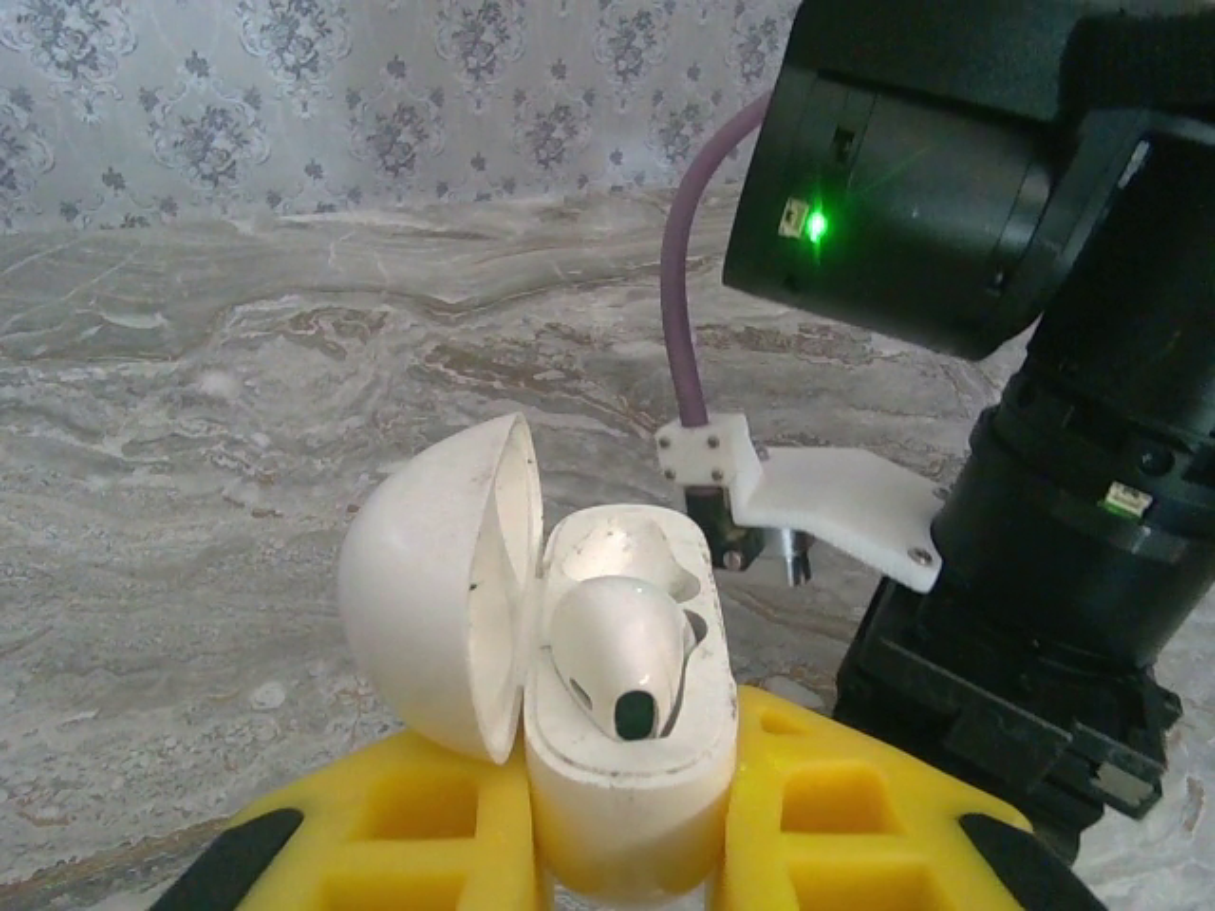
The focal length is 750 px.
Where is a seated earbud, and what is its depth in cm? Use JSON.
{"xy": [621, 636], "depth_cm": 7.0}
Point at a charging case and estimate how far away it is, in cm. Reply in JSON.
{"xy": [452, 579], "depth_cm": 6.7}
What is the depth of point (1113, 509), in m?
0.151
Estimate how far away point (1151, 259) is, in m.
0.139
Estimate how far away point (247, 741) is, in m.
0.231
